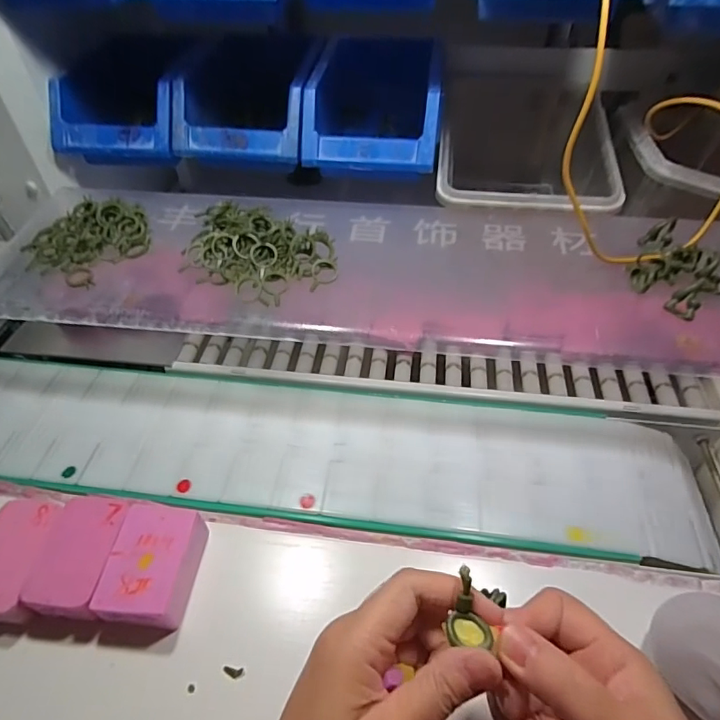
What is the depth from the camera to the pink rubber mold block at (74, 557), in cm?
32.8
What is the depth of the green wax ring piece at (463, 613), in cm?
22.1
